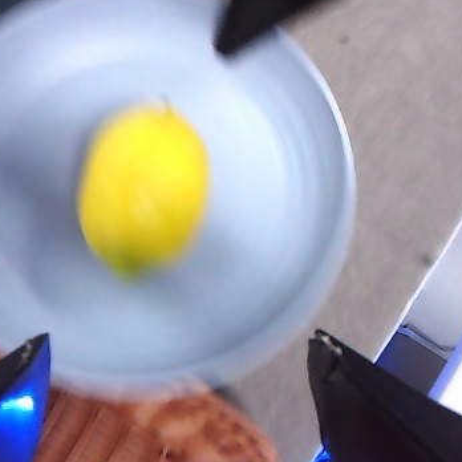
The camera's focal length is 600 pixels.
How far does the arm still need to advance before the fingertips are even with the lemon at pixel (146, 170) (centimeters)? 12.2 cm.
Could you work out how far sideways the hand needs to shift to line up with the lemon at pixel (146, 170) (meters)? Left 0.014 m.
